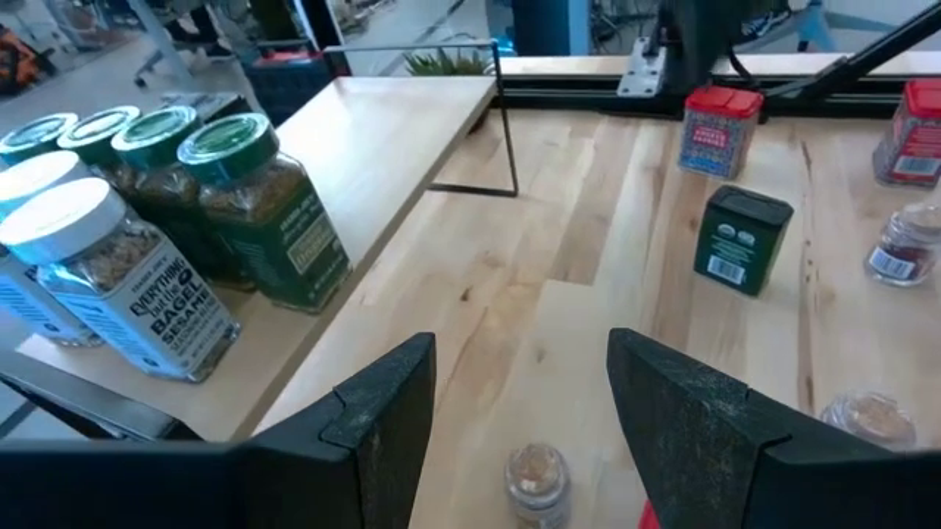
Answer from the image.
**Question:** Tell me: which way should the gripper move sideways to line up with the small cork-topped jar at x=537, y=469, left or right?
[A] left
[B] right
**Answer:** B

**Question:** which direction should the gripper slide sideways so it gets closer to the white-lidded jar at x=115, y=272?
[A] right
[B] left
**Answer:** B

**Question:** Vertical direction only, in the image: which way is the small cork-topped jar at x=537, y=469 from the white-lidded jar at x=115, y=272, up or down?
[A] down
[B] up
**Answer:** A

